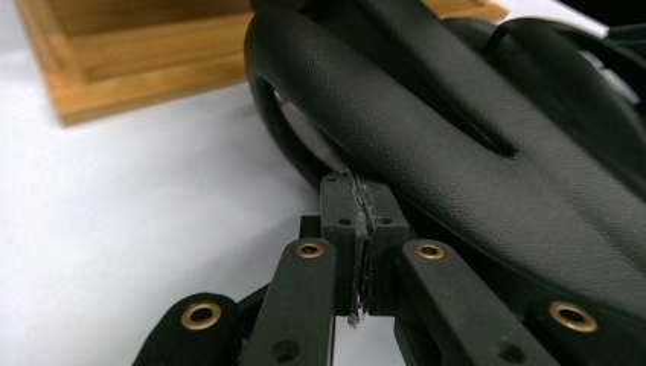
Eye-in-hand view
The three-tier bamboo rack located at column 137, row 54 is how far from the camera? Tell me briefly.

Close to 22.5 centimetres.

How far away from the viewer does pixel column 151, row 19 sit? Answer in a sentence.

The camera is 25.4 centimetres from pixel column 151, row 19.

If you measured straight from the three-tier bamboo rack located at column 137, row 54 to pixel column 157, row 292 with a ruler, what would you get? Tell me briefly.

approx 16.9 centimetres

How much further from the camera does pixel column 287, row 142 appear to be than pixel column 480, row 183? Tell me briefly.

Around 8.1 centimetres, I think.

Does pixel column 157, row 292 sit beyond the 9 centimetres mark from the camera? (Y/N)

Y

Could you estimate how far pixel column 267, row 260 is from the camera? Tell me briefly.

15.8 centimetres, roughly.

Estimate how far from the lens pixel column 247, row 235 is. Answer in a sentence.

I'd say 16.4 centimetres.

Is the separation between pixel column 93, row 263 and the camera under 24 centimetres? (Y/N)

Y

